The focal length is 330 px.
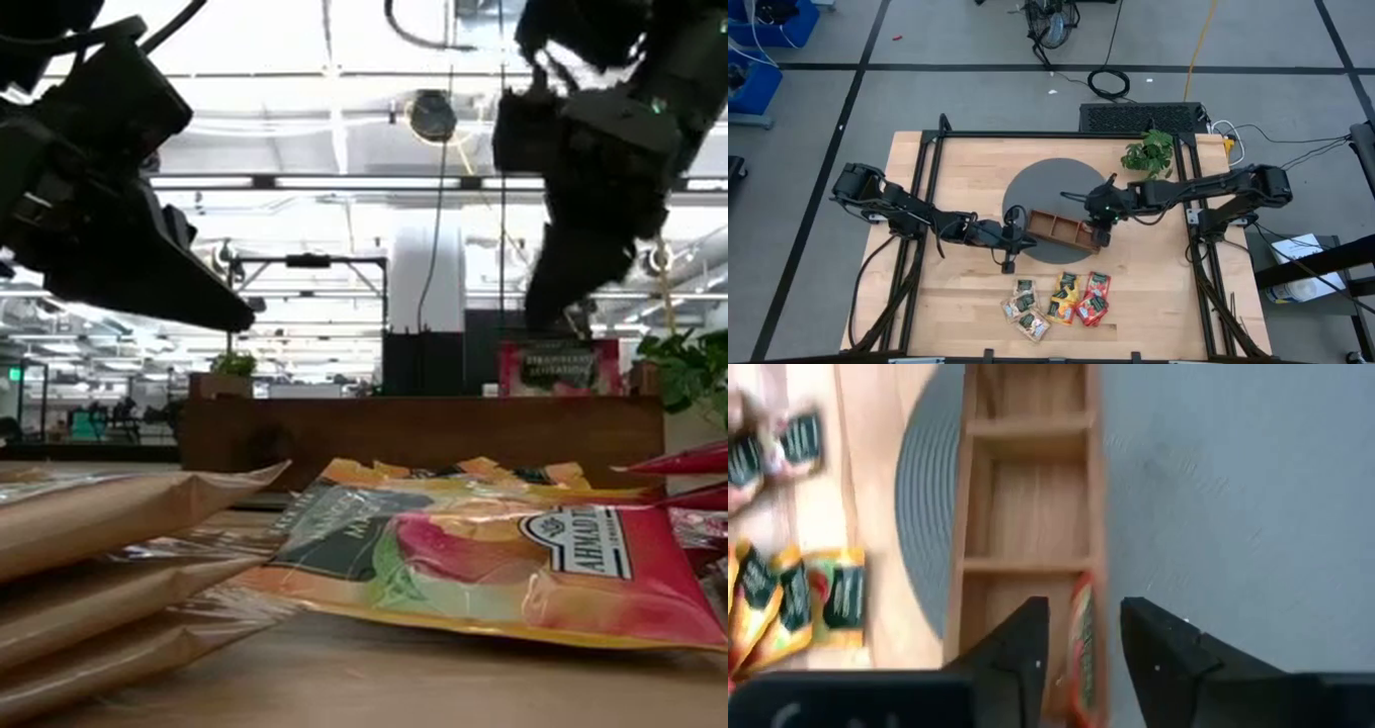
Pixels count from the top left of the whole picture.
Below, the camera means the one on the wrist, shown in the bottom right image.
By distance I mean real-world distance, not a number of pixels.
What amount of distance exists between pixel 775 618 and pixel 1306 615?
1.064 ft

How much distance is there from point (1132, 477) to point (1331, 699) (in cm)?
19.3

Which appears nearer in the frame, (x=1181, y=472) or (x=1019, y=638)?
(x=1019, y=638)

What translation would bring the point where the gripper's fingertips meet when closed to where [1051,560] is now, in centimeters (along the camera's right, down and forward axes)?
(-1.2, -1.3, 5.5)

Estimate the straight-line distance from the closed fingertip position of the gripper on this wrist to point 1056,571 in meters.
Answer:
0.06

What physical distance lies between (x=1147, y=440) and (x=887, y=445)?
0.627 feet

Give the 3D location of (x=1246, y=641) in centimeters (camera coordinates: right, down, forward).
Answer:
(11.0, 5.3, 18.6)

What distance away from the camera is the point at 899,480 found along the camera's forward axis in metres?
0.24

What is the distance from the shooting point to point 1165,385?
0.754 ft

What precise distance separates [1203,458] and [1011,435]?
0.13m

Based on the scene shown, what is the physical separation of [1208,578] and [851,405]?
29.4 cm

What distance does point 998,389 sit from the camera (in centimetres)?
22.7

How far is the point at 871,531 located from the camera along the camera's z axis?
23.3 cm

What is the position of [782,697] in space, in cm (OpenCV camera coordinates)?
(-3.0, 1.7, 3.6)

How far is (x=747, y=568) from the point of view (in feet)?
0.72

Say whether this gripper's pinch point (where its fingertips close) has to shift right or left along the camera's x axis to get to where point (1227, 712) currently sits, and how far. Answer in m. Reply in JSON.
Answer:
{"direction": "right", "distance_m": 0.017}

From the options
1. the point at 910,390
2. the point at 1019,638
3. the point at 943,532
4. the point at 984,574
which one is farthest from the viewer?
the point at 910,390

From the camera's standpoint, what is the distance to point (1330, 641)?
18.0 centimetres

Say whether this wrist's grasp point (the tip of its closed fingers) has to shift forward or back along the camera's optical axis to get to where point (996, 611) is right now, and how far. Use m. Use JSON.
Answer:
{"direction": "forward", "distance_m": 0.091}

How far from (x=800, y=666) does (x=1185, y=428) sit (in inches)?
11.91

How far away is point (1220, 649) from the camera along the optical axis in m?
0.07

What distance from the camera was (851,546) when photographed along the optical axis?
0.23 metres

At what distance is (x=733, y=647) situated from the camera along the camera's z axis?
210mm

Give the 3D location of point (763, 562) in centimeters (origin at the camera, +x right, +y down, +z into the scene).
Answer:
(-19.4, 0.9, 21.8)

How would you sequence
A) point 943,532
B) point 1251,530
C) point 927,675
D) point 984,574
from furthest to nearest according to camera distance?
point 943,532 → point 1251,530 → point 984,574 → point 927,675

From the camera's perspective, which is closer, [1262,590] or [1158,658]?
[1158,658]
